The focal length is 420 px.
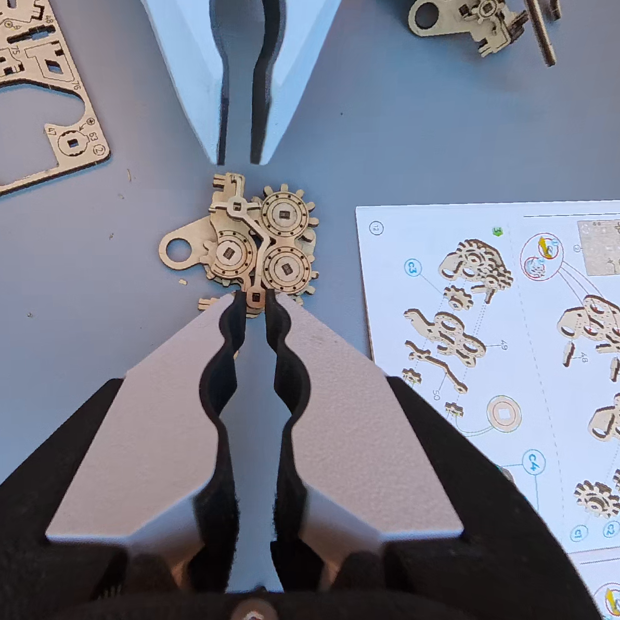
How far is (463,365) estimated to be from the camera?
18.6 centimetres

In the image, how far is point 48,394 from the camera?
14.7 cm

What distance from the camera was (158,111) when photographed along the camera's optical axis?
0.177 m

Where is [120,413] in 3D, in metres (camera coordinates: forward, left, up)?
(0.081, 0.040, -0.022)

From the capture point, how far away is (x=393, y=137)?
200 mm

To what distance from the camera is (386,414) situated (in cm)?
8.7

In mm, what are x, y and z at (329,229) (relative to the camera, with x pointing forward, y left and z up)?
(186, -6, 34)

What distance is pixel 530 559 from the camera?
0.063m

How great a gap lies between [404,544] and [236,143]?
16.7 centimetres

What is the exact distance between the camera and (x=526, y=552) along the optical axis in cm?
6.4

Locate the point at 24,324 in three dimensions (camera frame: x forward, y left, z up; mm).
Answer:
(149, 112, -6)

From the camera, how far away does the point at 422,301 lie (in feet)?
0.619

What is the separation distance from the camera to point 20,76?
0.163 m
